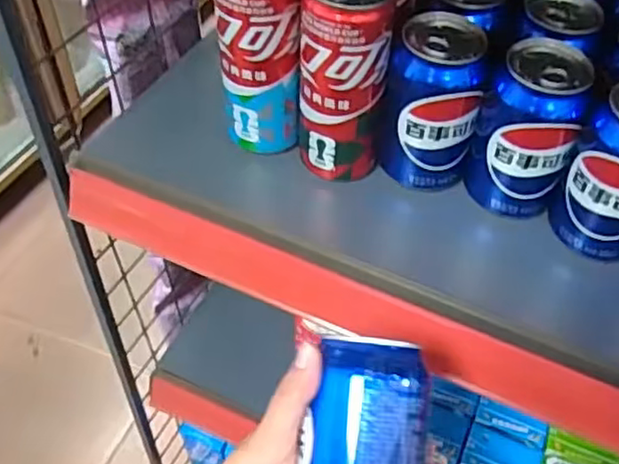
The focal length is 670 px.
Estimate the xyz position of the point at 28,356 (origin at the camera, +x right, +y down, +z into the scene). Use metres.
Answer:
(-0.648, 0.287, 1.614)

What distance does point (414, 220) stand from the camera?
514 mm

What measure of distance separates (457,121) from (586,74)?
0.084 metres

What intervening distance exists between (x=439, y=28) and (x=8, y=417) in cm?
145.3

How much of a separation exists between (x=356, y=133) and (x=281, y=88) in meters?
0.060

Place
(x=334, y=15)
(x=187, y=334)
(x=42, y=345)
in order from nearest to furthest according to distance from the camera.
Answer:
(x=334, y=15)
(x=187, y=334)
(x=42, y=345)

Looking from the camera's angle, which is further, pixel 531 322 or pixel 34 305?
pixel 34 305

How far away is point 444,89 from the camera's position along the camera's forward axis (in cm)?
41.6

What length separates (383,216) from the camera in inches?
20.63

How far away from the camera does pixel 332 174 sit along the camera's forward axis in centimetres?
47.7

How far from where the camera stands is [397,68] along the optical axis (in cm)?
41.6

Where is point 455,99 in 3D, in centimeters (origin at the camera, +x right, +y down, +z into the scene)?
(9.5, -8.7, 42.3)

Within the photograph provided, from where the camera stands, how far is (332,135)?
446mm

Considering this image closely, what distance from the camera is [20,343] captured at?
163.0 centimetres

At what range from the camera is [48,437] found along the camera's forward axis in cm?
155.3

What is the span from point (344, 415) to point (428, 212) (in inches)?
8.59

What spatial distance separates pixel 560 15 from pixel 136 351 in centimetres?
54.5

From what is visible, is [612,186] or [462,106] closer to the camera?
[612,186]

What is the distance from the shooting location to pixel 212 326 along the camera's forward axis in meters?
0.828

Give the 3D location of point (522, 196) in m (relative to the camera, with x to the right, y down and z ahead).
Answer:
(0.145, -0.025, 0.443)

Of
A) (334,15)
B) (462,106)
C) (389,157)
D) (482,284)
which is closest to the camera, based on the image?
(334,15)

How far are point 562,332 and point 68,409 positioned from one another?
1.362 m

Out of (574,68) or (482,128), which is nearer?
(574,68)
